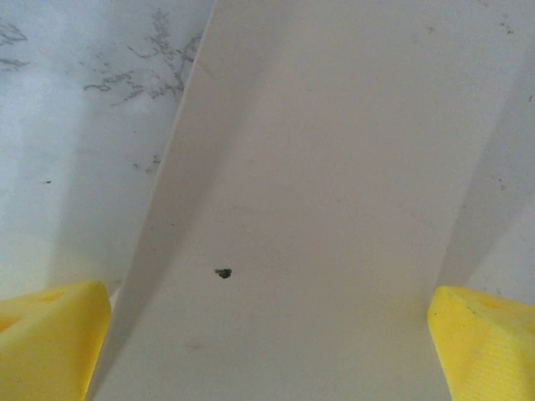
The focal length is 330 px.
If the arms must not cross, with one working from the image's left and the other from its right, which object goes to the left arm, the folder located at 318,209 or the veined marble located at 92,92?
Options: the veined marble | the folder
the veined marble
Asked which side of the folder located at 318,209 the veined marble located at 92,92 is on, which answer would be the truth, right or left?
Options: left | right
left
